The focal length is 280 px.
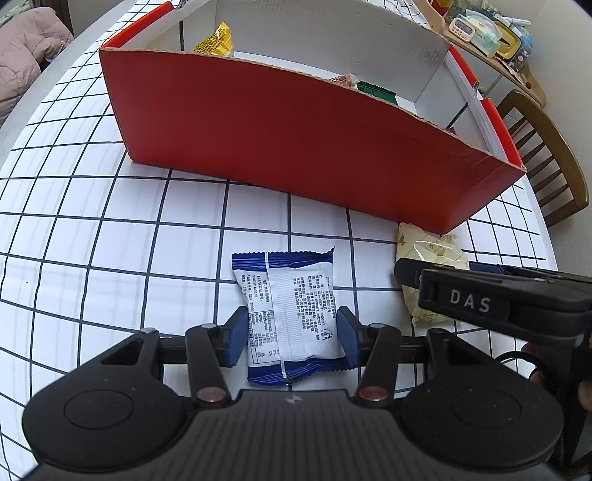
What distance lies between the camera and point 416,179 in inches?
6.53

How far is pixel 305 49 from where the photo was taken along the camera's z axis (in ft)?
0.894

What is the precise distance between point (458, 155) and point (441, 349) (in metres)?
0.114

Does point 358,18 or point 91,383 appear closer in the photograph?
point 91,383

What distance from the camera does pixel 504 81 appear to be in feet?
1.983

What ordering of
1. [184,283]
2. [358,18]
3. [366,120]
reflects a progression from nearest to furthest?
[366,120], [184,283], [358,18]

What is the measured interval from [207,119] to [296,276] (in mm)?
108

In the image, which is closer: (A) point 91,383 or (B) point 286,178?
(A) point 91,383

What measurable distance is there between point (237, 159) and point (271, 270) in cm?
7.9

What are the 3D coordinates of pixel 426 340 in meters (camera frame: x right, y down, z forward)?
(0.050, 0.035, 0.091)

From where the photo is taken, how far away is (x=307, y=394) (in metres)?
0.060

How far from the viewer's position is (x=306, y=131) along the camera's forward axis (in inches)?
5.72

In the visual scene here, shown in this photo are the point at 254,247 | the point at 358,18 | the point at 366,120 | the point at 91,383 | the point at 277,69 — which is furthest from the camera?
the point at 358,18

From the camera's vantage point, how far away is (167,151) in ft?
0.586

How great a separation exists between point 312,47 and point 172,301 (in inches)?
12.24

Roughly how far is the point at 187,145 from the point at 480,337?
0.290m

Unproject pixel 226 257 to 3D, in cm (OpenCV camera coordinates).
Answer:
(-4.4, 0.7, 18.3)

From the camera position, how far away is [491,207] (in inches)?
10.74

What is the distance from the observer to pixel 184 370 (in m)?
0.147

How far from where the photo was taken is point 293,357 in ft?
0.500

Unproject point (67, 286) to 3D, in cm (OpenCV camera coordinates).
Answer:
(-16.0, 2.8, 14.7)

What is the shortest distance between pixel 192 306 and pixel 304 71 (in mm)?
289

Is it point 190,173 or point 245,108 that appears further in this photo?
point 190,173
